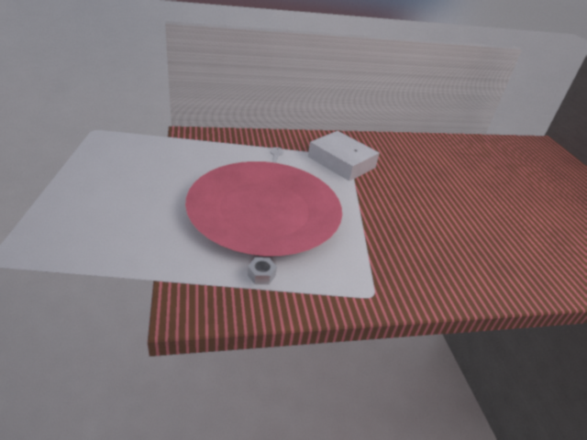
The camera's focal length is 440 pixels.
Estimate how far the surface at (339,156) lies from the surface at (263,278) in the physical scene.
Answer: 32 cm.
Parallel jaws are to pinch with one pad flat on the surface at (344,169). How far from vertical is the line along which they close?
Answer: 90 deg.
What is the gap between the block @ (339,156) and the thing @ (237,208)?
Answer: 6 cm.
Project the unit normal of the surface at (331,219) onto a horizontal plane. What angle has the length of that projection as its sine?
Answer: 10 deg.
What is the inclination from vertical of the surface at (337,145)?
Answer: 90 deg.
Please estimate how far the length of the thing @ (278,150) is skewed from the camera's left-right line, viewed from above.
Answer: 84 deg.
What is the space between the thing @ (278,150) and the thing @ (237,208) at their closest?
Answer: 2 cm.
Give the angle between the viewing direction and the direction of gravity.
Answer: 52 deg.
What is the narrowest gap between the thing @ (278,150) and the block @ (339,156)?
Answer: 5 cm.
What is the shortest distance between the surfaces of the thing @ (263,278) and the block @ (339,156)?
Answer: 27 cm.
